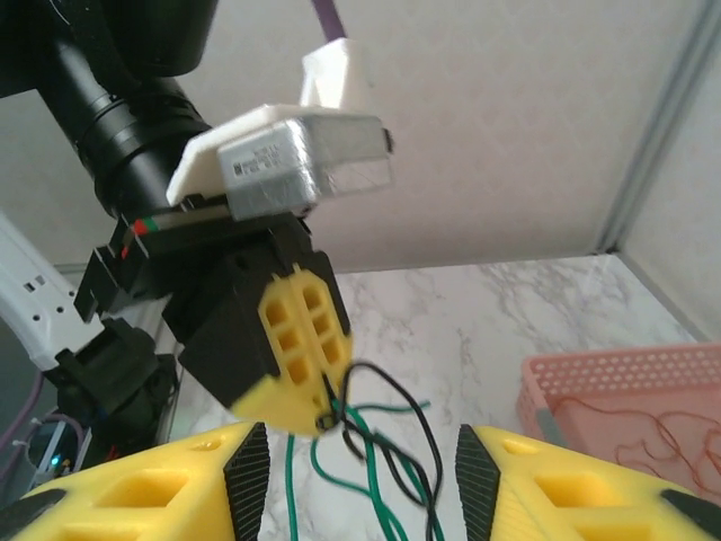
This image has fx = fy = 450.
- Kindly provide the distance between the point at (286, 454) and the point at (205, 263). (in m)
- Approx. 0.373 m
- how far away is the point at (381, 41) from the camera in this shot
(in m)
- Approx. 0.561 m
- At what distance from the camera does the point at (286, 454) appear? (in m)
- Approx. 0.481 m
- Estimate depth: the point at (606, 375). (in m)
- Approx. 0.513 m
